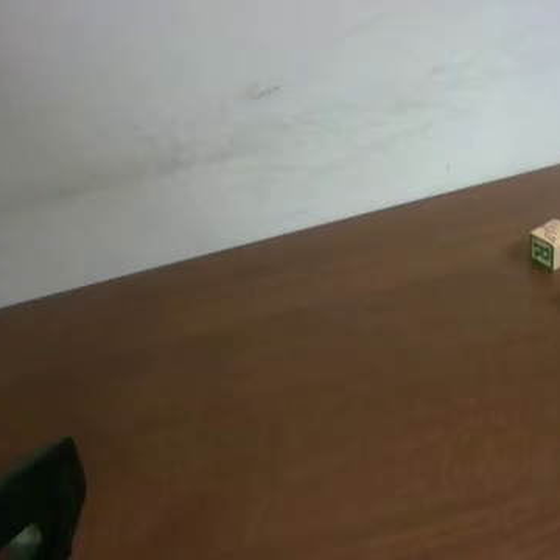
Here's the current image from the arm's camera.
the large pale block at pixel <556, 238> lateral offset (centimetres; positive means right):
19.5
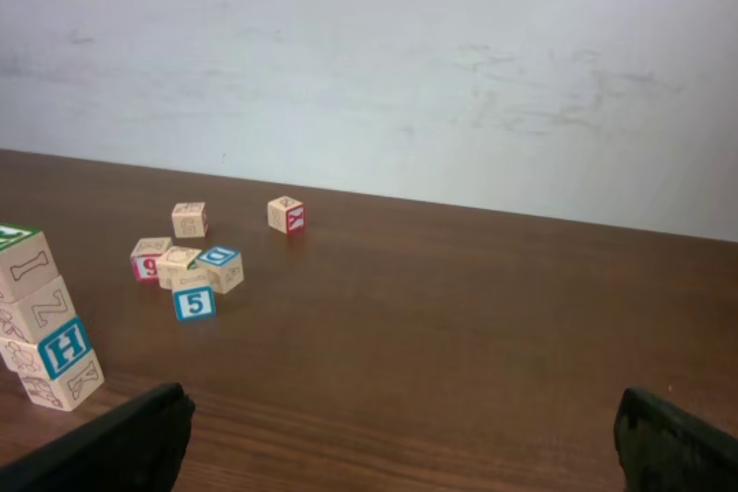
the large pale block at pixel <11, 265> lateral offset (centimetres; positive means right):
-20.8
